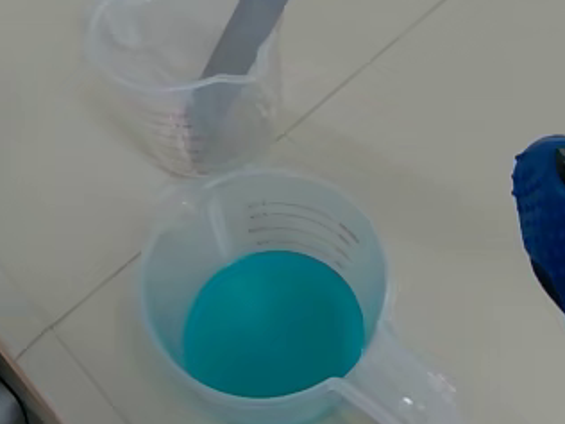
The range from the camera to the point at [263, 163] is 38.2 cm.
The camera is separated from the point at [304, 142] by 38.7 cm.
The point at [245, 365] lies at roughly 31.2 cm from the camera.
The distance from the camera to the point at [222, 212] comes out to 29.1 cm.
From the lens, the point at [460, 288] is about 33.7 cm away.
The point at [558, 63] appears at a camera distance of 39.8 cm.
